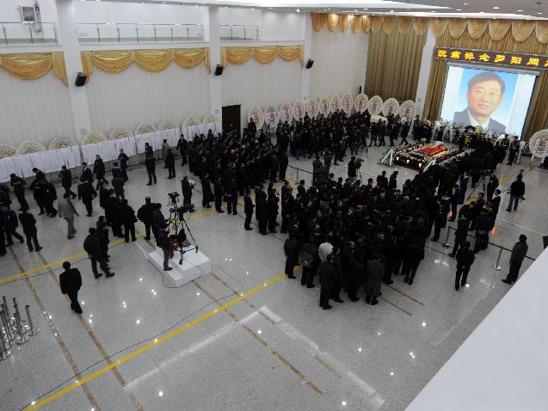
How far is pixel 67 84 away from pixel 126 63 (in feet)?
7.48

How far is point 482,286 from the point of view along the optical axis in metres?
9.26

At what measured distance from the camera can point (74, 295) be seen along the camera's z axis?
24.1ft

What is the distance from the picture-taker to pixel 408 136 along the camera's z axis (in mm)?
21463

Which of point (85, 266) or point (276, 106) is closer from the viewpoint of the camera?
point (85, 266)

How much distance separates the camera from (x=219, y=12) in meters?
19.0

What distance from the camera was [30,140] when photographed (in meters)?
12.7

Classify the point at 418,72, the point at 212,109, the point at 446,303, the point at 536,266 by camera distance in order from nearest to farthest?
the point at 536,266 → the point at 446,303 → the point at 212,109 → the point at 418,72

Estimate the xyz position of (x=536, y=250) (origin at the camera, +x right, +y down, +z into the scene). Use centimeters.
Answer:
(633, 110, 1084)

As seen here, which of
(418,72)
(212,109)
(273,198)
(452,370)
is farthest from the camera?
(418,72)

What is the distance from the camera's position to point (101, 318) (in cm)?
749

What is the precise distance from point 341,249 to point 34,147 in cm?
1042

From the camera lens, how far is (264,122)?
1981 centimetres

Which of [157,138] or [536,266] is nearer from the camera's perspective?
[536,266]

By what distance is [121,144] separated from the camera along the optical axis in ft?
48.1

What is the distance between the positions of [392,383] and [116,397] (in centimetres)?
416

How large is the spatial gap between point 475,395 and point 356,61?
24221 mm

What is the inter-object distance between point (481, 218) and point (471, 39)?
12497 mm

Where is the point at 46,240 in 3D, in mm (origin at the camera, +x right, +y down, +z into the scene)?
(-5822, 891, 10119)

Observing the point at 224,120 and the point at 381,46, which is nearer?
the point at 224,120

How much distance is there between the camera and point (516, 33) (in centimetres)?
1798

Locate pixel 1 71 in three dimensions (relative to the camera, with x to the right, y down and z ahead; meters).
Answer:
(-8.25, -4.05, 11.86)

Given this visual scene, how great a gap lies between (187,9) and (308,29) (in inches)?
244
